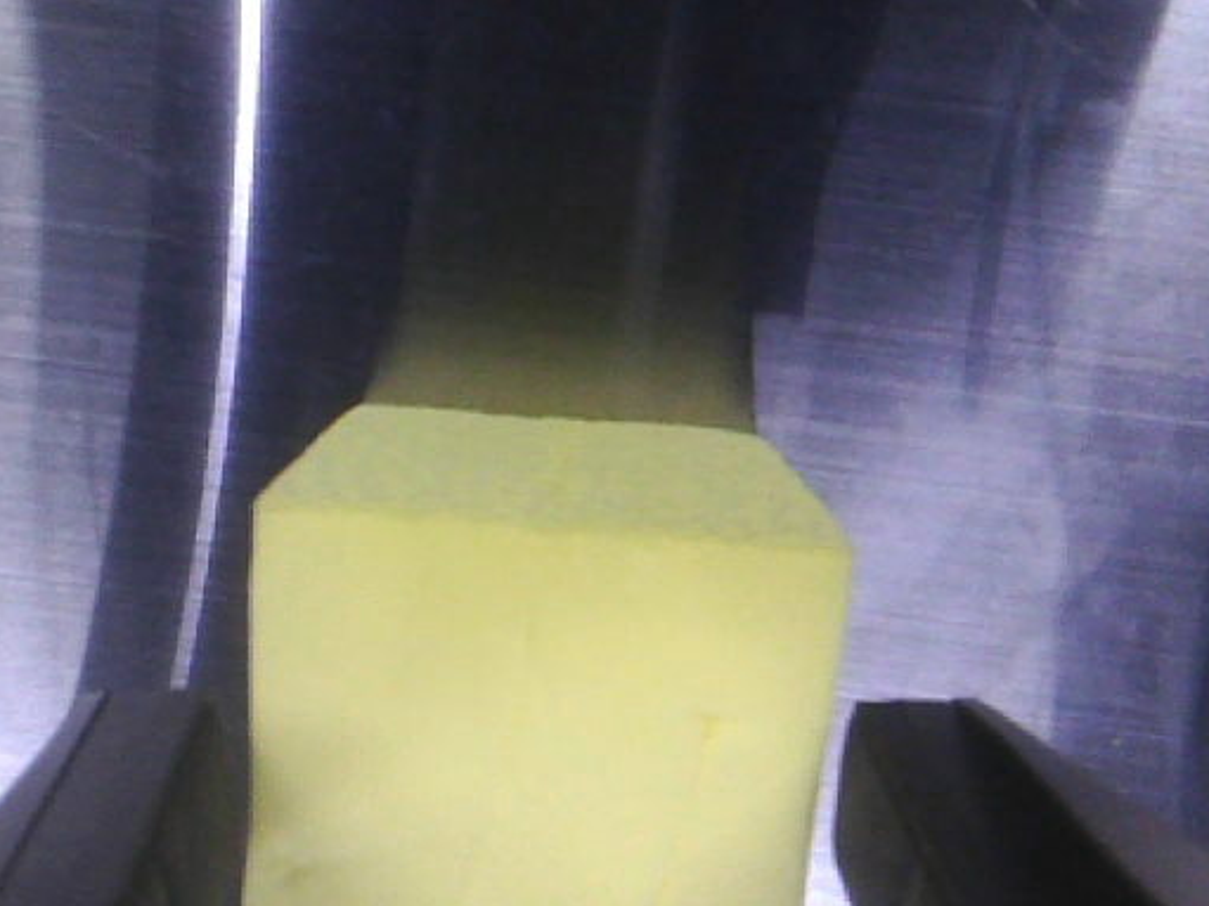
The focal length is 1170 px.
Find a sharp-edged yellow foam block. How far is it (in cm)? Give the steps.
Location: (545, 649)
Edge pixels: (254, 722), (818, 759)
Size in pixels = √((818 − 254)² + (759 − 722)²) = 565 px
Actual size ≈ 5.3 cm
Depth = focal length × actual size / size in pixels = 1170 × 5.3 / 565 = 11.0 cm
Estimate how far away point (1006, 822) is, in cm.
9.1
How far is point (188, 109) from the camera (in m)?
0.163
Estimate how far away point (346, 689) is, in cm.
10.9
